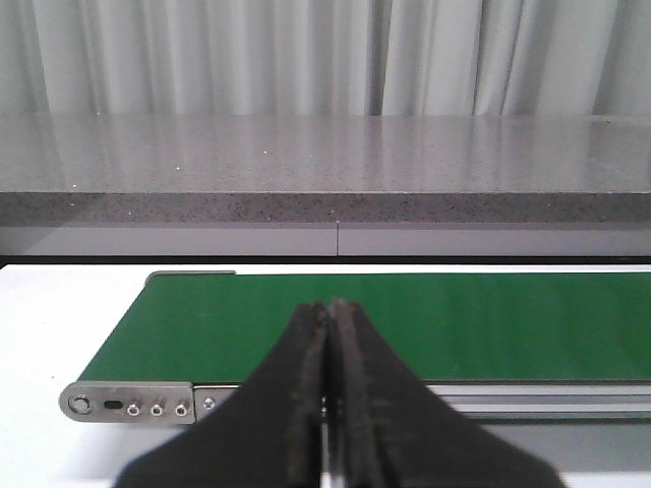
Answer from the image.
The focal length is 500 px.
Compute the depth of the point at (248, 397) in camera coordinates. Answer in centimeters. I'd estimate 7.7 cm.
Please determine whether the point at (242, 17) is closer to the camera than the point at (123, 278). Reply YES or NO. NO.
What distance is the point at (351, 351) from the camera at (centimeters)? Roughly 9.3 cm from the viewpoint.
Which is the more faraway one, the point at (560, 363) or the point at (21, 48)? The point at (21, 48) is the farther one.
